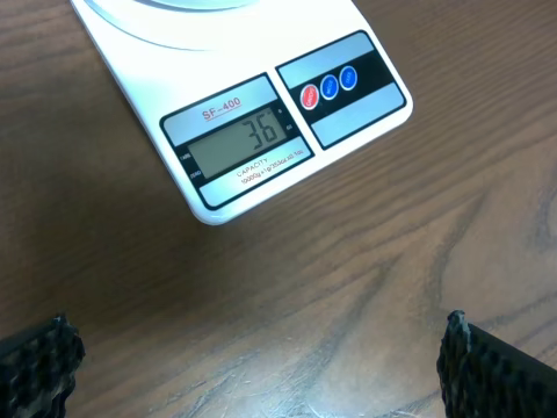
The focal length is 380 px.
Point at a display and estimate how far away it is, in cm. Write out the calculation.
Pixel: (255, 132)
Endpoints: (196, 162), (278, 121)
Size in pixels = √((278 - 196)² + (162 - 121)²) = 92 px
Physical size ≈ 5.1 cm
Distance from the camera = focal length · physical size / size in pixels = 380 · 5.1 / 92 = 21.1 cm
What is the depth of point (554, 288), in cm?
22.7
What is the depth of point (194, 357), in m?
0.18
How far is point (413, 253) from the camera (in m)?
0.22
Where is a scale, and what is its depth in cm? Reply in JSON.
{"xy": [261, 83], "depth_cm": 21.0}
